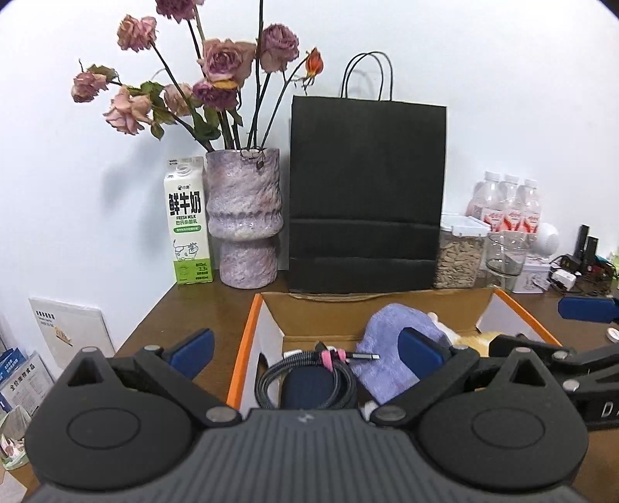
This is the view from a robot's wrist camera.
(1) Which one's nearer, the spot at [195, 199] or the spot at [125, 168]?
(A) the spot at [125, 168] (B) the spot at [195, 199]
Solution: B
(2) how far away is the spot at [514, 174] from the camera in this shot
(A) 2.228 meters (B) 0.248 meters (C) 0.516 meters (D) 1.073 meters
Solution: C
(3) Between the spot at [353, 196] and the spot at [125, 168], how far is it?
(A) 0.508 meters (B) 0.336 meters
Solution: A
(4) depth of the spot at [193, 295]
(A) 0.482 meters (B) 0.302 meters
Solution: A
(5) From this vantage point, how far off is the spot at [353, 196]?
(A) 1.514 meters (B) 0.448 meters (C) 0.824 meters
Solution: B
(6) For this image, determine the depth of the spot at [424, 24].
(A) 0.412 meters (B) 0.188 meters
Solution: A
(7) Please report the distance between the lens and the spot at [276, 108].
(A) 0.178 meters (B) 0.291 meters (C) 0.476 meters
Solution: C
